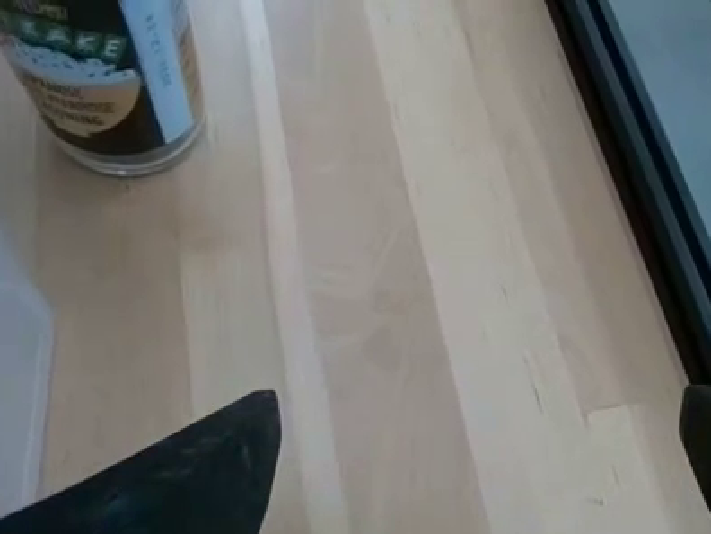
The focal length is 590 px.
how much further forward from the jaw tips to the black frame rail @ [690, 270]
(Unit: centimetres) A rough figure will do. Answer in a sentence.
Along the tool axis, the black frame rail @ [690, 270] sits beyond the tool tip by 14 centimetres.
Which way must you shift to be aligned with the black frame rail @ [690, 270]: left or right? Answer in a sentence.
To grasp the black frame rail @ [690, 270], the jaws have to slide right.
